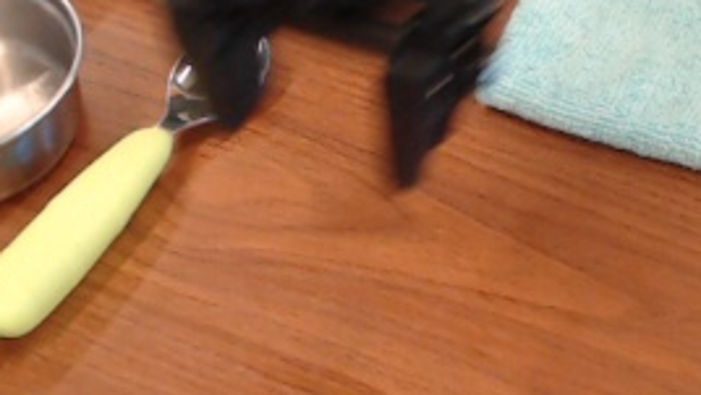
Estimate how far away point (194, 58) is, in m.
0.43
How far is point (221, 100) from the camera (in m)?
0.44
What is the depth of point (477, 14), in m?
0.38
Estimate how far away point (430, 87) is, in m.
0.40
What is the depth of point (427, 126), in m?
0.41
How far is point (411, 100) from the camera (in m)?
0.40
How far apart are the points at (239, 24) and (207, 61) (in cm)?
1.9
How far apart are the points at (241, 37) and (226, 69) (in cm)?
1.0
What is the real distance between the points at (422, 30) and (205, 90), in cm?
7.3
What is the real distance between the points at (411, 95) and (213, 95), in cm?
6.5
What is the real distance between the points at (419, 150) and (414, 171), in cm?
1.0
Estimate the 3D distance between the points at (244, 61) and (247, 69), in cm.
0.4
